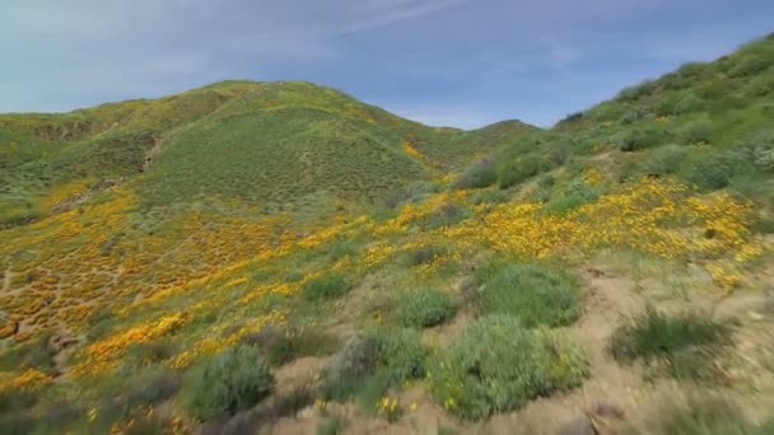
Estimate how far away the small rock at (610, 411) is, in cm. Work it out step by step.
Edge pixels: (592, 408), (624, 412)
Actual size ≈ 26.9 cm
Size in the image = √((624 - 592)² + (412 - 408)²) = 32 px
Focal length ≈ 460 px
Depth = focal length × actual size / size in the image = 460 × 26.9 / 32 = 386.7 cm
